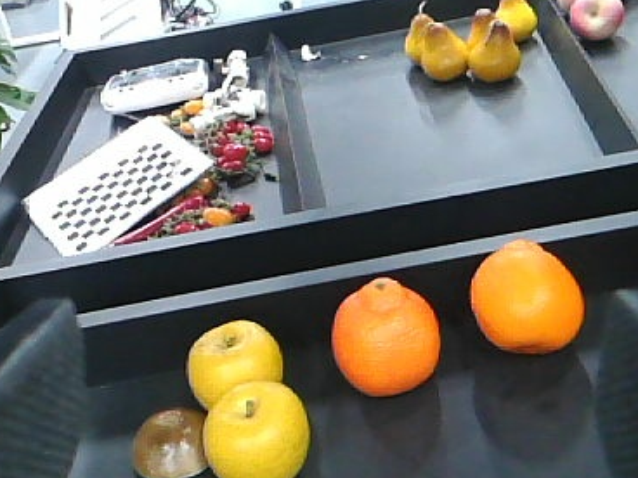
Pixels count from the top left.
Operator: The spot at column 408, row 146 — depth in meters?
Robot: About 1.13 metres
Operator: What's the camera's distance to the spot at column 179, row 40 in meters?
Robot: About 1.45 metres
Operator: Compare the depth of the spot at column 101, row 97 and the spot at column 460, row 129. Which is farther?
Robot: The spot at column 101, row 97
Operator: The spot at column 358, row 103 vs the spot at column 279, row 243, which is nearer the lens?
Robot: The spot at column 279, row 243
